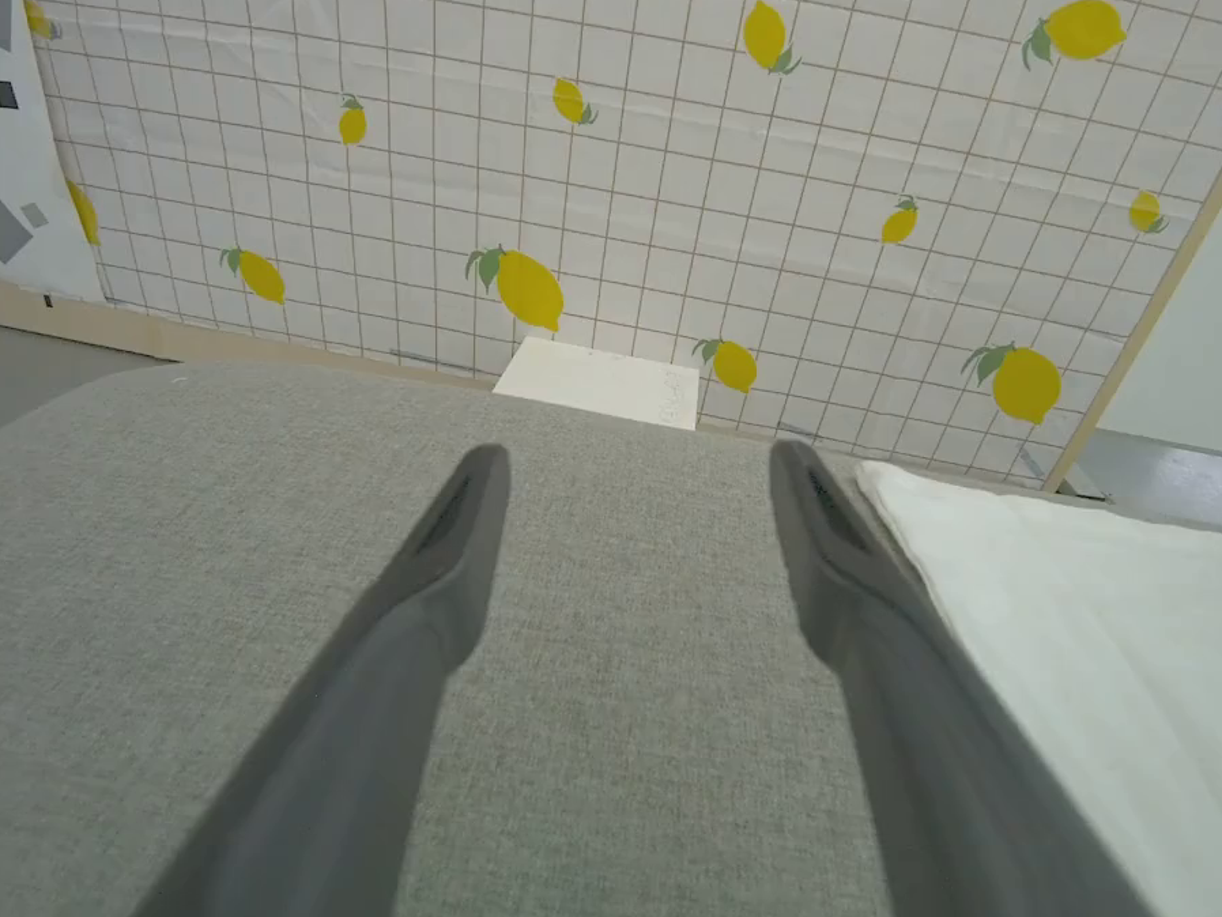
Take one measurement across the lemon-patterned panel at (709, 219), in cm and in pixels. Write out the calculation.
True size ≈ 128.5 cm
Edge pixels: (98, 219), (1198, 219)
Apparent size = 1198 - 98 = 1100 px
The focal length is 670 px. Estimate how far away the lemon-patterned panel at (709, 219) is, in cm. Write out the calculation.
Depth = focal length · true size / apparent size = 670 · 128.5 / 1100 = 78.3 cm
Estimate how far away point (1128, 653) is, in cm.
21.3
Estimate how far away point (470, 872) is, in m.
0.14
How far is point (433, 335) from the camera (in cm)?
87.4
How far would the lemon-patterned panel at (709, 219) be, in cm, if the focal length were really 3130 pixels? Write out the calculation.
Depth = focal length · true size / apparent size = 3130 · 128.5 / 1100 = 365.6 cm
